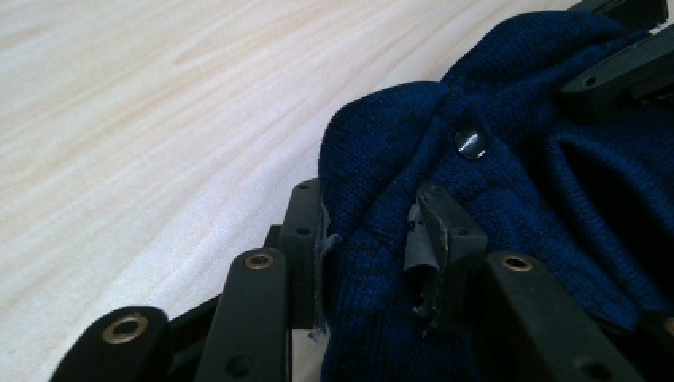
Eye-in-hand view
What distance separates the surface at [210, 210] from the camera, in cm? I'd estimate 13.4 cm.
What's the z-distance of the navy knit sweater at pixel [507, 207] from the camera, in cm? 9.2 cm, roughly.
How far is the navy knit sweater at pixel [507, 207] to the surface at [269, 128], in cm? ~10.1 cm
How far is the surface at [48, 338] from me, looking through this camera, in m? Looks like 0.112 m.
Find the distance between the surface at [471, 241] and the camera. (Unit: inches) 2.8 in, roughly.
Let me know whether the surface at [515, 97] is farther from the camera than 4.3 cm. Yes
